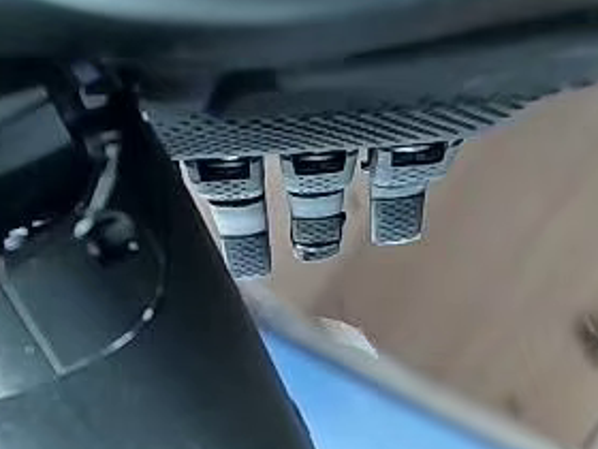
Of pixel [321, 125] and pixel [75, 308], the one farther from the camera is pixel [321, 125].
Judging by eye, pixel [402, 110] is 0.072 m from the camera.
Along the camera's viewing axis, pixel [18, 422] is 0.056 m out.
The scene depth at pixel [289, 120] is 0.073 m.
The distance between the lens and pixel [150, 101] is 0.067 m.
Pixel [302, 112] is at a depth of 0.071 m.
The straight-line distance between pixel [321, 125] and pixel [75, 308] is 0.035 m.
